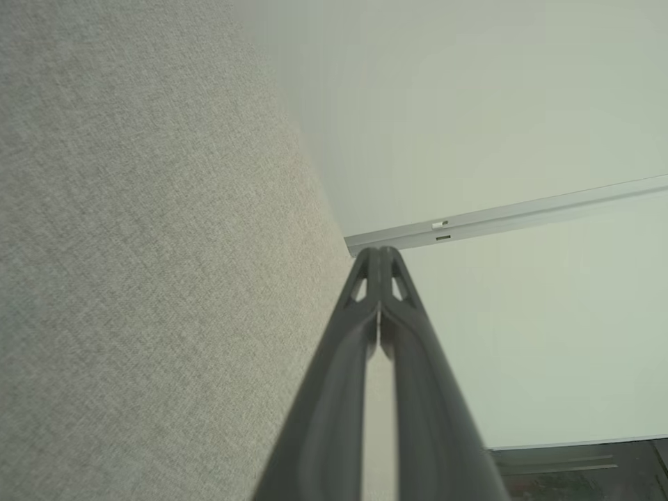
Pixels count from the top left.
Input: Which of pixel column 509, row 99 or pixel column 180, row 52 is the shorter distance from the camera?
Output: pixel column 180, row 52
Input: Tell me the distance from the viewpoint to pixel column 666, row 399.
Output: 87.3 centimeters
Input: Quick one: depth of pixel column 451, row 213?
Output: 74.4 centimeters
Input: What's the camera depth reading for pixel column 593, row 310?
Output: 78.5 centimeters
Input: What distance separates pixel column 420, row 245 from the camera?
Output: 81.1 centimeters
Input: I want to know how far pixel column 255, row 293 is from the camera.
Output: 24.7 centimeters
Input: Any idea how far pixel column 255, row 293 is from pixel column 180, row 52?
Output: 16.4 centimeters
